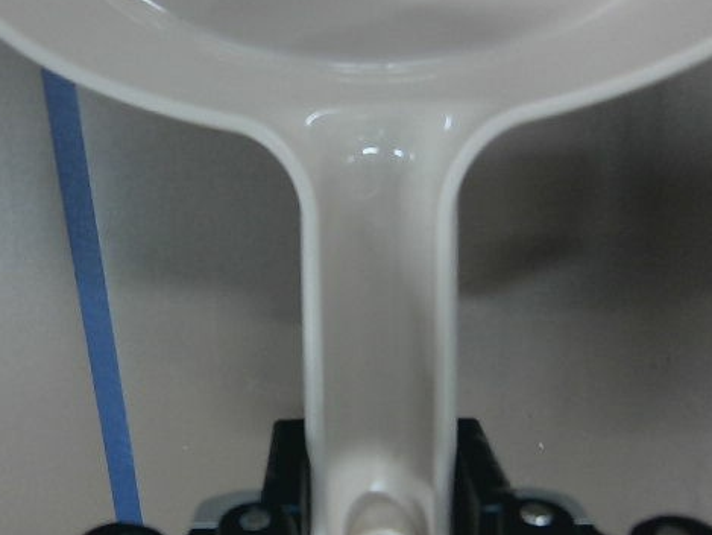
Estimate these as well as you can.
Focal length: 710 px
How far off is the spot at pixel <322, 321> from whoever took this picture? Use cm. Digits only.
15.7
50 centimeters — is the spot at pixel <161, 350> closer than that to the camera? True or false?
true
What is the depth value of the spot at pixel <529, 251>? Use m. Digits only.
0.206
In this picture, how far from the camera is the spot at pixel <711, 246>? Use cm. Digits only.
20.2
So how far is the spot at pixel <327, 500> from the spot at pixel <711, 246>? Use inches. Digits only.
5.1
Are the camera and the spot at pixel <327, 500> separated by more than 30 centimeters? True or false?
false
